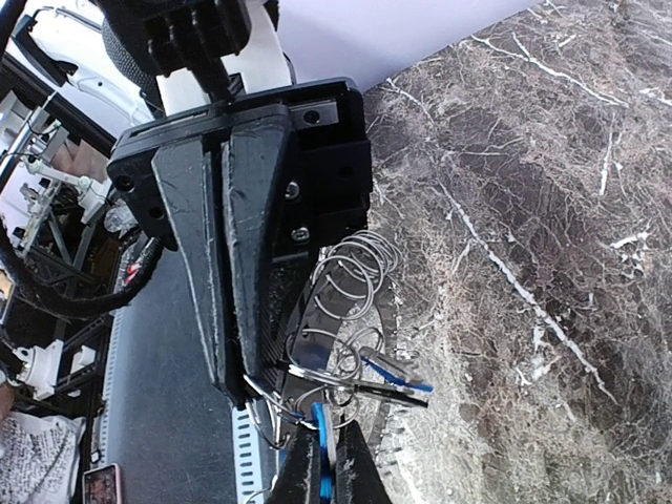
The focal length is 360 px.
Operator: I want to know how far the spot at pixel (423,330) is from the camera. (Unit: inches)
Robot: 12.2 in
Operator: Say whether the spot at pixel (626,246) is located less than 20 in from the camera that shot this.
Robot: Yes
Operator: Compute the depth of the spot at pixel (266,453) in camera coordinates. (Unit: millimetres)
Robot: 332 mm
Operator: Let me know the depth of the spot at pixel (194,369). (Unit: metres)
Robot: 0.451 m
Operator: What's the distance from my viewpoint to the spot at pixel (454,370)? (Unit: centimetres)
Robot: 27.8 cm
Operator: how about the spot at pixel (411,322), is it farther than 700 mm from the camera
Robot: No
